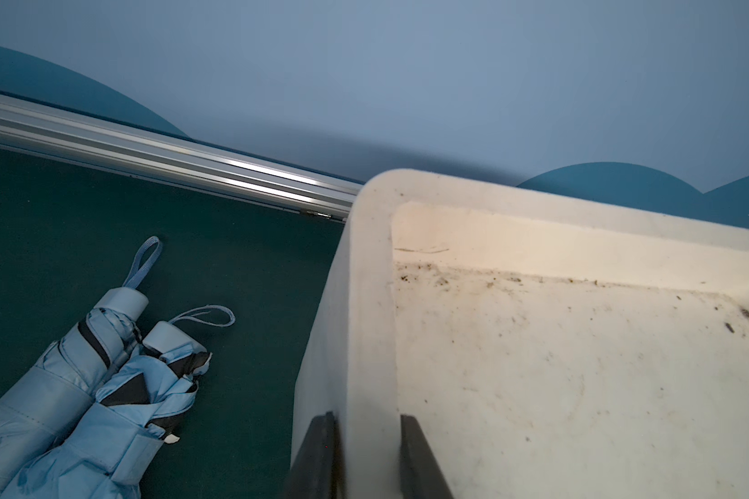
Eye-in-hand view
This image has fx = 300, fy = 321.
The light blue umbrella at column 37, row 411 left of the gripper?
Yes.
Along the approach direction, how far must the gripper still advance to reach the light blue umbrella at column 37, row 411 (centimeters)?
8.9 cm.
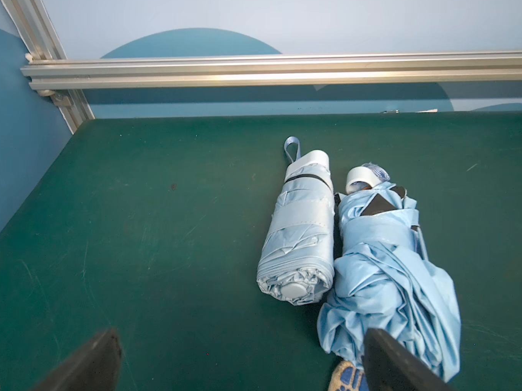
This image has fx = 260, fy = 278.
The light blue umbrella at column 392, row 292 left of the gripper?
No.
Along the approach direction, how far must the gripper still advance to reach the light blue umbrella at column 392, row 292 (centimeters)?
5.6 cm.
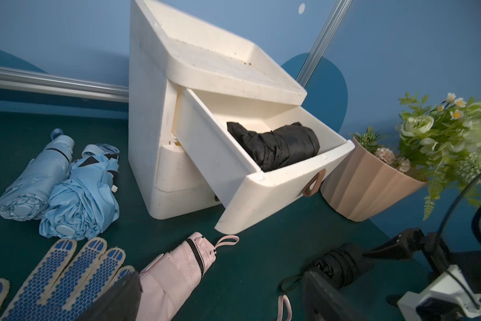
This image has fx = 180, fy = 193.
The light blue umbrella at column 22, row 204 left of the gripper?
Yes.
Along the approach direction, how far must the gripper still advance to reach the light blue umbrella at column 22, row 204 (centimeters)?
13.0 cm.
